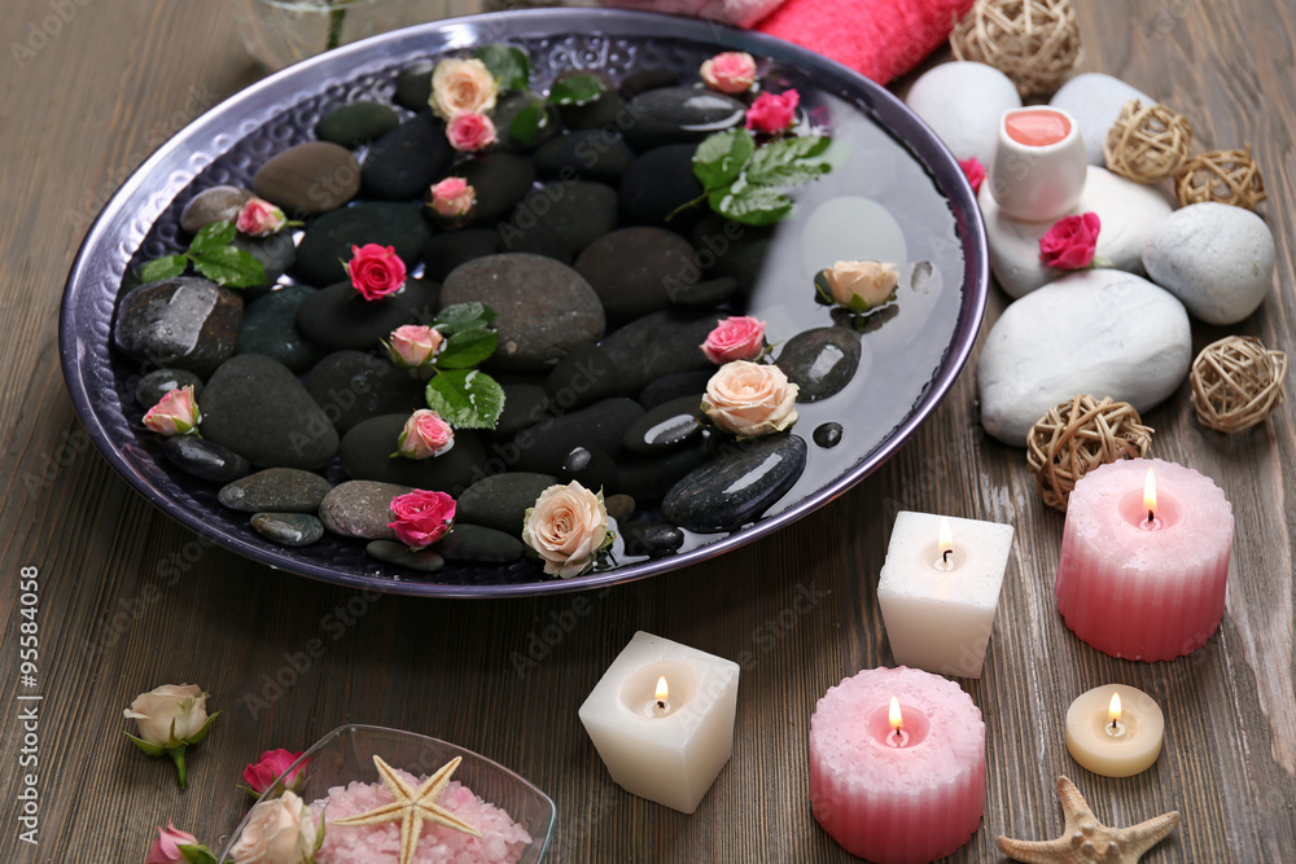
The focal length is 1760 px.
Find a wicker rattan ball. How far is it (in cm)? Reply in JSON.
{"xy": [1081, 443], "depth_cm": 80.5}
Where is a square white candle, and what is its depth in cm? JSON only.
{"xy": [669, 731], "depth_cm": 70.7}
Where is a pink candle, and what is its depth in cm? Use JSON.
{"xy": [1146, 560], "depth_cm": 74.2}
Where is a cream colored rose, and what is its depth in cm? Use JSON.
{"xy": [567, 529], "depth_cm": 74.7}
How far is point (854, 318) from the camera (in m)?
0.846
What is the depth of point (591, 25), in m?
1.021
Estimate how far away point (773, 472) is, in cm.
77.1
